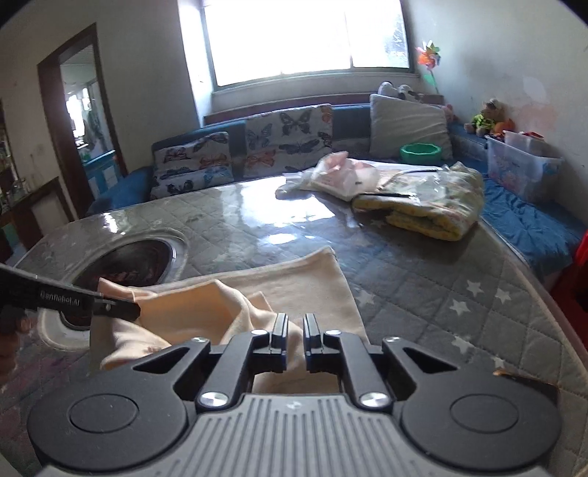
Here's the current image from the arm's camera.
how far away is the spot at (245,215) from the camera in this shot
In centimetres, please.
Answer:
49.0 centimetres
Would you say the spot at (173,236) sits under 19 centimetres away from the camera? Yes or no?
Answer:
no
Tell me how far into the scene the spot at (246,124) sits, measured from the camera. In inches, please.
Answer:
68.5 inches
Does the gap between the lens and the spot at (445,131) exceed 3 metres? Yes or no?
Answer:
no
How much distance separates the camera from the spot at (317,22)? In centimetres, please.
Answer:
198.9 centimetres
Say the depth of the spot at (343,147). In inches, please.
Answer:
71.9 inches
